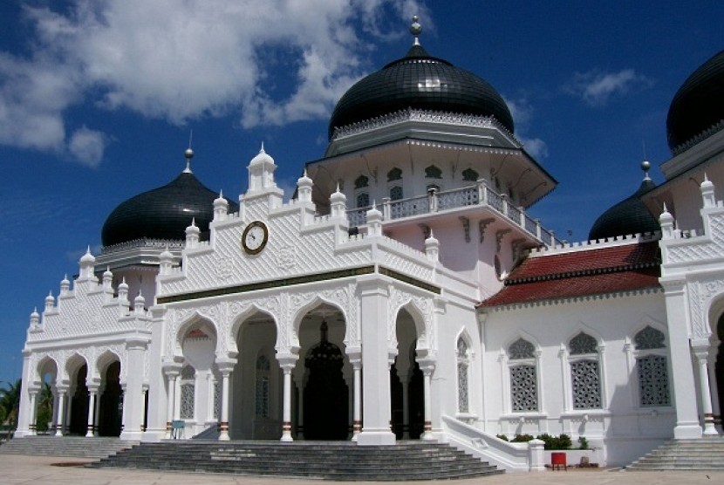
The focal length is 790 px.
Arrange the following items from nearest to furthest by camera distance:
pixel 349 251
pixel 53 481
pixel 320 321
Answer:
pixel 53 481
pixel 349 251
pixel 320 321

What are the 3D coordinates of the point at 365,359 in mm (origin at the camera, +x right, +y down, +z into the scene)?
(80, 2405, 16141)

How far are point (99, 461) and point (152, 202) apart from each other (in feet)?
51.4

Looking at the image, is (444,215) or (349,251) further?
(444,215)

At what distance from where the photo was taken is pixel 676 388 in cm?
1623

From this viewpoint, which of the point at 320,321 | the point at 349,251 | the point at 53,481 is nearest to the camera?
the point at 53,481

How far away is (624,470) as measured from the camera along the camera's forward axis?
15453 mm

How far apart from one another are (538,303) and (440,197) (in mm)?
4147

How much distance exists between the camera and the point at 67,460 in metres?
21.7

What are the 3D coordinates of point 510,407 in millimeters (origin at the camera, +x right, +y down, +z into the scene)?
(3663, 4071, 19391)

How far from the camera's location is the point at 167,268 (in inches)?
792

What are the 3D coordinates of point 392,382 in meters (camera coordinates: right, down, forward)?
(0.75, 3.48, 19.55)

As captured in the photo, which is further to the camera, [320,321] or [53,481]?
[320,321]

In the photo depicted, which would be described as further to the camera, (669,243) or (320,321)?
(320,321)

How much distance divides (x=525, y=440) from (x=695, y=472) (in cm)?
458

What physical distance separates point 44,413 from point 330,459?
3300 centimetres

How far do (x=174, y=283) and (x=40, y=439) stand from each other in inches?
362

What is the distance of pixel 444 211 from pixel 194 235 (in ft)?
21.6

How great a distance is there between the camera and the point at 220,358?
18172 millimetres

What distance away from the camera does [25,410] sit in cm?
2641

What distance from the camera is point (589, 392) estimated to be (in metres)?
18.5

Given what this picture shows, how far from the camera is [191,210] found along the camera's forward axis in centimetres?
3184

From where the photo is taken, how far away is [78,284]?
26.3 m
